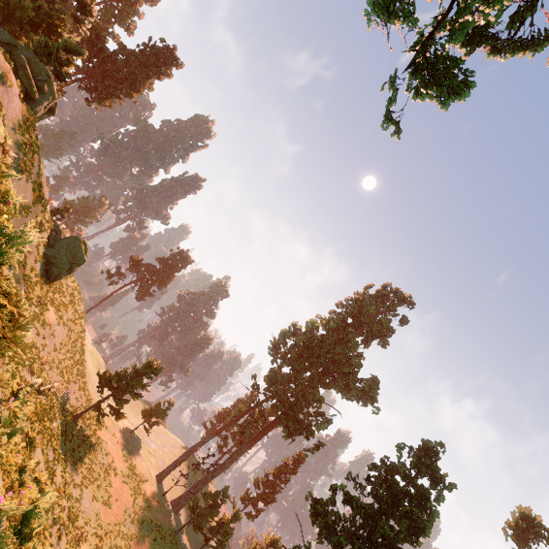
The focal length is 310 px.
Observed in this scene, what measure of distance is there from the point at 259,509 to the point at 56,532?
4652 cm

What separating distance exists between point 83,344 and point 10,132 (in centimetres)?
2324

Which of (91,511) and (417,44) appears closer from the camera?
(417,44)

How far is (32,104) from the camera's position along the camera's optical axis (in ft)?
62.9

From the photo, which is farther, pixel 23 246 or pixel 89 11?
pixel 89 11

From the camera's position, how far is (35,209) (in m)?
20.0

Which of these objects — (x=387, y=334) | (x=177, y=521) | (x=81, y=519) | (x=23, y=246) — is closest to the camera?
(x=23, y=246)

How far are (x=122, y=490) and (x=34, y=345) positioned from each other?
53.7 ft

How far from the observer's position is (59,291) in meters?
26.5

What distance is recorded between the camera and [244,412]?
3936 cm

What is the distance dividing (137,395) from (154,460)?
17961 mm

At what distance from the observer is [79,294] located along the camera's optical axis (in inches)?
1224

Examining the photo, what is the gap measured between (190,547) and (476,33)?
4723 cm

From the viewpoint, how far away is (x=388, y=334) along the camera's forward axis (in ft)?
149

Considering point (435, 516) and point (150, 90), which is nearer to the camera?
point (435, 516)

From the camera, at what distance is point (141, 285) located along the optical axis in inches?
2315

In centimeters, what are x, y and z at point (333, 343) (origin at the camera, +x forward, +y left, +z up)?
(4212, -801, -962)

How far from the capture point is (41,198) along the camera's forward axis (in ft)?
68.2

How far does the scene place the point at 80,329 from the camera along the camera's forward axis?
3076 centimetres

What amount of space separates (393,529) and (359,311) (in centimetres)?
2710

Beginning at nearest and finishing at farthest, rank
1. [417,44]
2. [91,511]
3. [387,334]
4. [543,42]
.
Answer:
[417,44], [543,42], [91,511], [387,334]

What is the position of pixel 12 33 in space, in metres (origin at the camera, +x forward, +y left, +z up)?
(24.62, 20.41, 18.64)

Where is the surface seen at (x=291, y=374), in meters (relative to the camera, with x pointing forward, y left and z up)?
(41.83, -2.33, -13.87)
